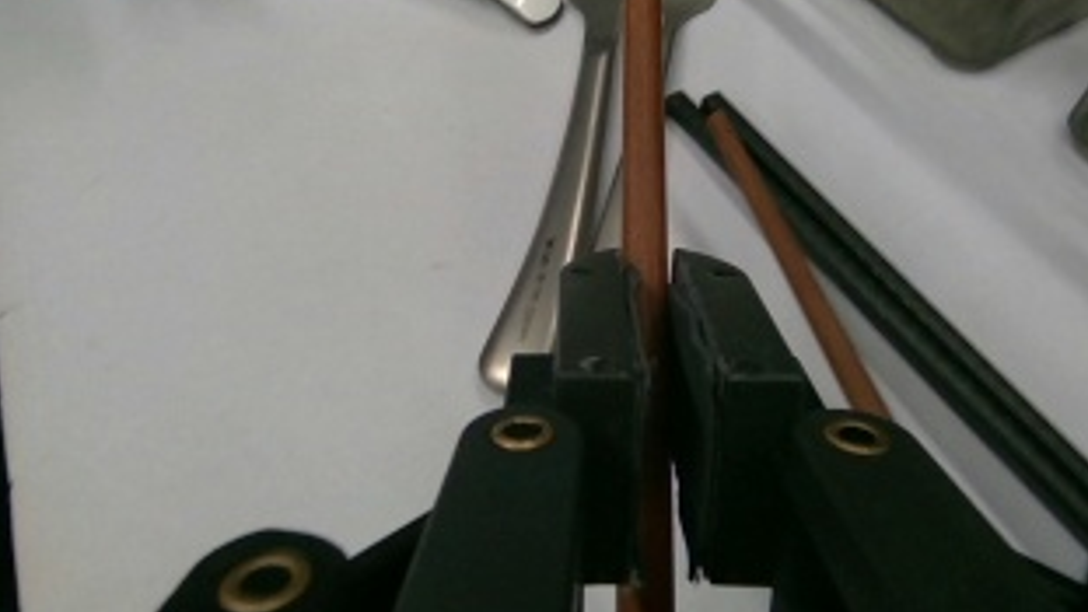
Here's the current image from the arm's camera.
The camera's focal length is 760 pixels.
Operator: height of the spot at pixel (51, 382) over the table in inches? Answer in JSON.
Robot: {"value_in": 0.0}
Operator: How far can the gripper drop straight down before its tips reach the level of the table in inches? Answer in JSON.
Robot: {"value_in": 2.3}
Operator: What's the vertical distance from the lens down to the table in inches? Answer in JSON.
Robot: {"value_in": 6.1}
